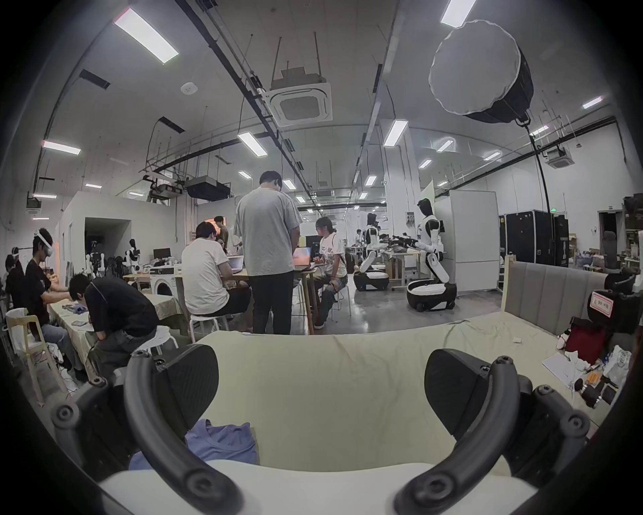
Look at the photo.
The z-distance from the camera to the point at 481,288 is 2530 millimeters.
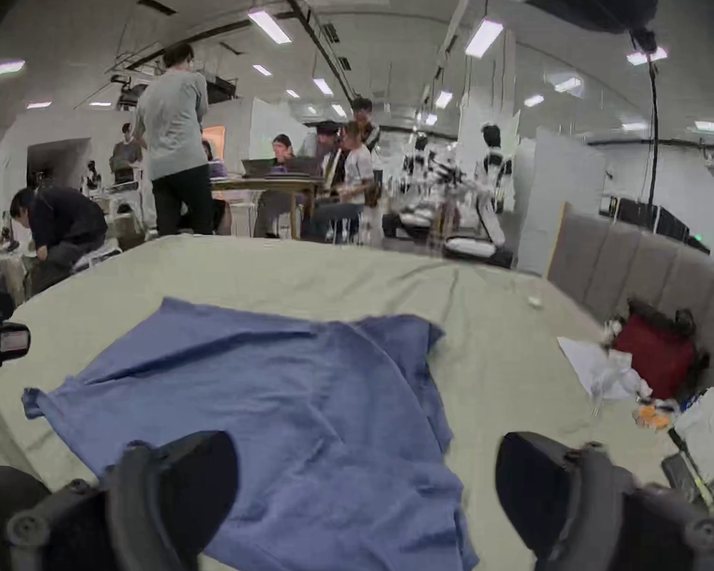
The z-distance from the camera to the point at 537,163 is 2364 millimeters.
